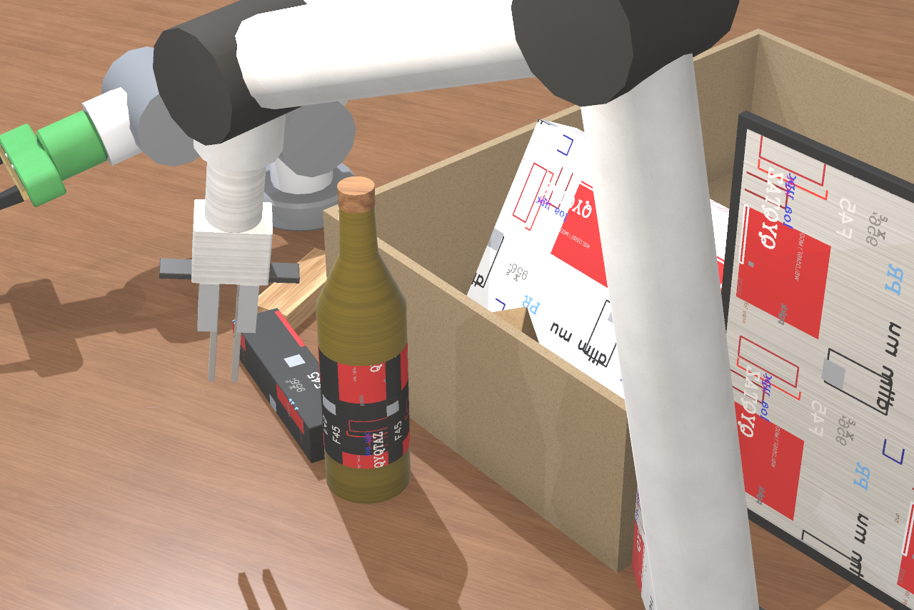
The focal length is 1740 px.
how far is point column 845, row 149 from the bottle at column 363, row 360 in real life
Round it. -> ~0.7 meters
How far is point column 450, row 241 from me, looking through this camera? Round it. -> ~1.7 meters
What's the z-distance of the bottle at column 363, row 360 from the camera? Round it. -> ~1.4 meters
What depth does the camera see the box at column 286, row 378 at? Round it. -> ~1.6 meters
Can you tell how far point column 906, row 84 is from the camera? Round it. -> ~2.2 meters
Estimate depth: point column 146, row 265. Round it. -> ~1.8 meters
Please give distance of point column 860, row 118 from the box at column 286, row 378. Round it. -> ~0.7 meters
